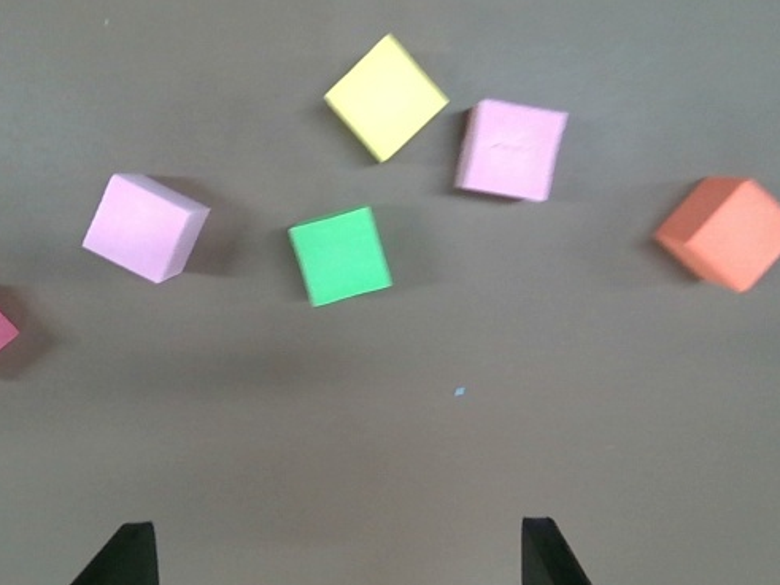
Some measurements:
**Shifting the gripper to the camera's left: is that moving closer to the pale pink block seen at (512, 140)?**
no

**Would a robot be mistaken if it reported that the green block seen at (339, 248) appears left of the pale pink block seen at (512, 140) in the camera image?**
no

